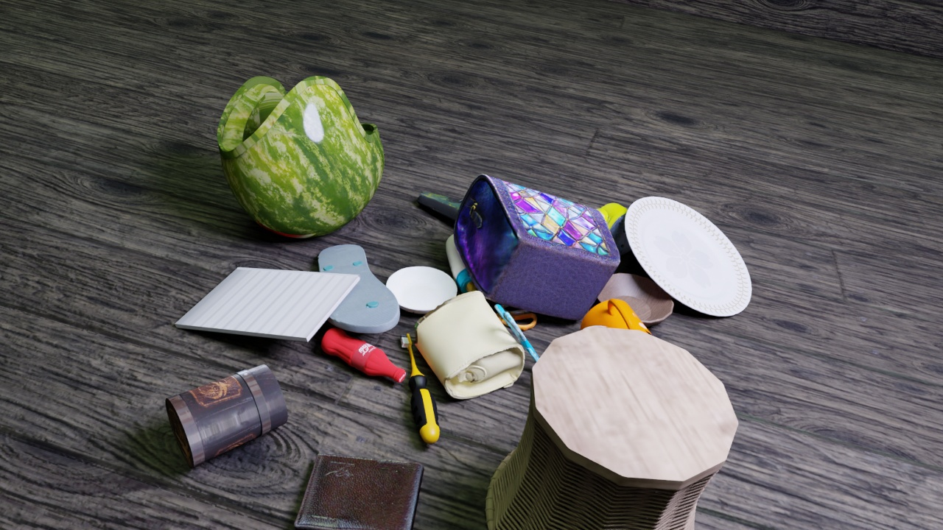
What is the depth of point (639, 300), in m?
1.009
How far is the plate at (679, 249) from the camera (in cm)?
110.0
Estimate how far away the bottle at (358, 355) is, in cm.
87.2
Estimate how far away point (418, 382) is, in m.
0.837
